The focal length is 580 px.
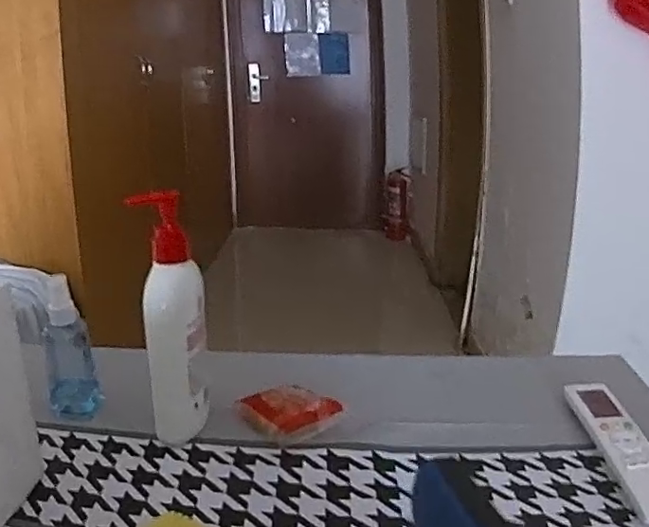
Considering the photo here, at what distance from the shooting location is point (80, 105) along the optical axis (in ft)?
4.72

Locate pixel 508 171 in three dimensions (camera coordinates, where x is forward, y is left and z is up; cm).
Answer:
(183.6, -61.5, 30.1)

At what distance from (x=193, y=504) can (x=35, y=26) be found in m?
1.36

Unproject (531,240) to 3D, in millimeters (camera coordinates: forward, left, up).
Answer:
(1635, -613, 72)

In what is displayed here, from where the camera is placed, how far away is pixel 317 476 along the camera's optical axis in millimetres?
416

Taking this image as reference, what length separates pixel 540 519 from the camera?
369 millimetres

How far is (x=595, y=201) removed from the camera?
1.31 meters

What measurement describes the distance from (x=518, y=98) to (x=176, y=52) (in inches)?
60.30

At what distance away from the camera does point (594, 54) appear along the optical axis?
1.20m

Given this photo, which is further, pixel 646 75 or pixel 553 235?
pixel 553 235

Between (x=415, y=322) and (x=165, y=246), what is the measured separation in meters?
2.23

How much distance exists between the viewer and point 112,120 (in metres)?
1.69

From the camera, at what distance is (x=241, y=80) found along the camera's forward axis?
12.295ft

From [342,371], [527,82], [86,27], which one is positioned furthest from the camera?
[527,82]

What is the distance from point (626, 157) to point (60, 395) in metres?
1.33

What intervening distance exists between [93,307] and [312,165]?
8.369 ft

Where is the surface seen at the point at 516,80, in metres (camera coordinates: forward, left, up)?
(1.700, -0.627, 0.566)

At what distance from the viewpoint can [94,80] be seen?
1.53 m

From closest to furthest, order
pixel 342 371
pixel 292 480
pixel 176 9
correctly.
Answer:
pixel 292 480
pixel 342 371
pixel 176 9

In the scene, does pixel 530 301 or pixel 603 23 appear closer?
pixel 603 23

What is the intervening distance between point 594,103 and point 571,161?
158 millimetres

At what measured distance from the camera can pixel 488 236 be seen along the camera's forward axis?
2091mm

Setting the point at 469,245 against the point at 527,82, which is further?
the point at 469,245
